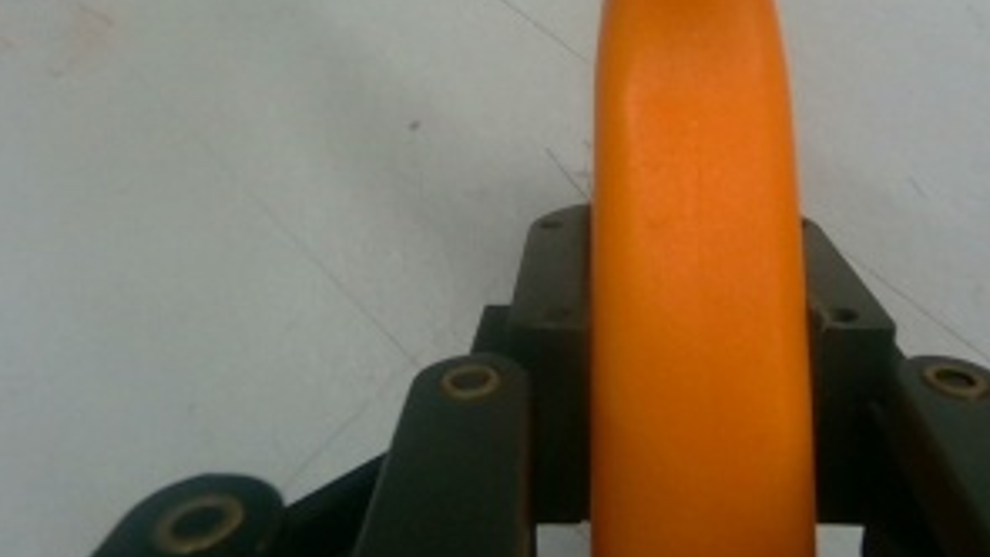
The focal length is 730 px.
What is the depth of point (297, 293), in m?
0.188
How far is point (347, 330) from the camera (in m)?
0.184
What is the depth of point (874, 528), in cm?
7.5
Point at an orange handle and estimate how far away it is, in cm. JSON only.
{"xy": [699, 508], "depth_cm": 6.9}
